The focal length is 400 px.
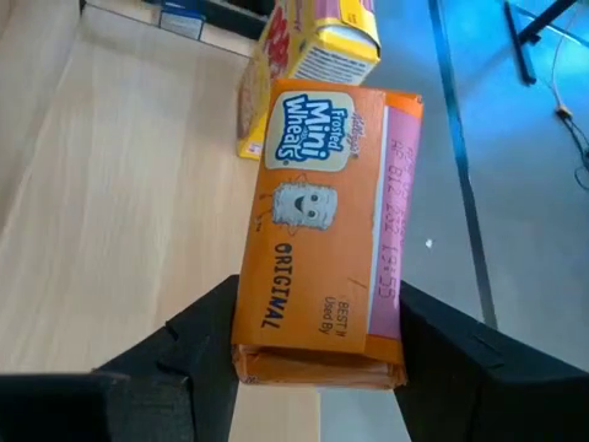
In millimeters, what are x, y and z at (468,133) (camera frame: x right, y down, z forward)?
(940, -478, 2199)

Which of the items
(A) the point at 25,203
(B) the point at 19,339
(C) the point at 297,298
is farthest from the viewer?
(A) the point at 25,203

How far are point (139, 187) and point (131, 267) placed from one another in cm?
5.3

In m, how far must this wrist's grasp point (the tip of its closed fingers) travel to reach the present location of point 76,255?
0.170

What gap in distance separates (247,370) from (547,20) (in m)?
3.373

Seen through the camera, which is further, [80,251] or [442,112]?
[442,112]

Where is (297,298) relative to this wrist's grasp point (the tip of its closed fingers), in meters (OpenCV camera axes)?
(-0.005, -0.002, -0.028)

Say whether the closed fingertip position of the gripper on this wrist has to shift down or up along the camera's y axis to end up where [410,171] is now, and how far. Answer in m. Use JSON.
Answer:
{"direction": "up", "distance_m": 0.030}

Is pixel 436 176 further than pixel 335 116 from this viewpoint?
Yes

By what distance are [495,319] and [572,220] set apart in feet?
3.202

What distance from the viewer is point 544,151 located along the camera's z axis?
2.444 m

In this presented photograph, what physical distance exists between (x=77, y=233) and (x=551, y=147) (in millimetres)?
2865

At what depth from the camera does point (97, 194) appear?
9.37 inches

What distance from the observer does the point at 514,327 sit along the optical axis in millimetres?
1777

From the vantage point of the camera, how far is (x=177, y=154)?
0.271 meters

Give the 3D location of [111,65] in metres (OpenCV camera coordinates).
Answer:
(-0.131, -0.111, 0.276)

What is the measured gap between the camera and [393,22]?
2.329 m

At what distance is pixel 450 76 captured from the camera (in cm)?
235.4

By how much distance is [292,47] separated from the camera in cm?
22.1

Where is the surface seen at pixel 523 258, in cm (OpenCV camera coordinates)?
(111.2, 18.2, 198.0)

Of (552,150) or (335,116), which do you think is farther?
(552,150)

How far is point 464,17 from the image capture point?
2707mm

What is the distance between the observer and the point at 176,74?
0.296 metres

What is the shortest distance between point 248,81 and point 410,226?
155.5cm

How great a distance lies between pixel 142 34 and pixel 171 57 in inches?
1.06

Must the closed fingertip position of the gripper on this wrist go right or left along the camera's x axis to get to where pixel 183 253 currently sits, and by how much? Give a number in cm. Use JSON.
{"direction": "left", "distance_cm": 7.5}

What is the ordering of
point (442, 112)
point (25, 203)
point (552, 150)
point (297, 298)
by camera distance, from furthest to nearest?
point (552, 150), point (442, 112), point (25, 203), point (297, 298)
